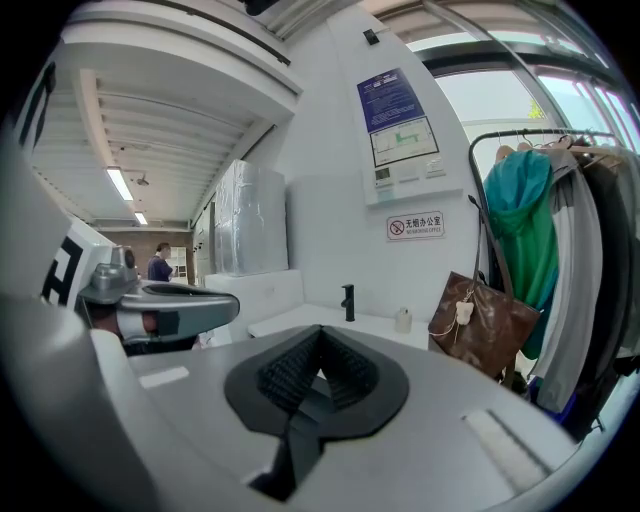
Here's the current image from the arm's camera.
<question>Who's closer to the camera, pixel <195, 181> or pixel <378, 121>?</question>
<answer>Pixel <378, 121>.</answer>
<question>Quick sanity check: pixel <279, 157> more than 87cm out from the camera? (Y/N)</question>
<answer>Y.</answer>
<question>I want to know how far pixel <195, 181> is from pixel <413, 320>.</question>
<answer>roughly 360.1cm</answer>
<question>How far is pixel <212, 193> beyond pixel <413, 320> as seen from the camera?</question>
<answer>Something like 178.4cm.</answer>
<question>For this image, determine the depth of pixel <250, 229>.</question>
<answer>I'd say 79.2cm.</answer>
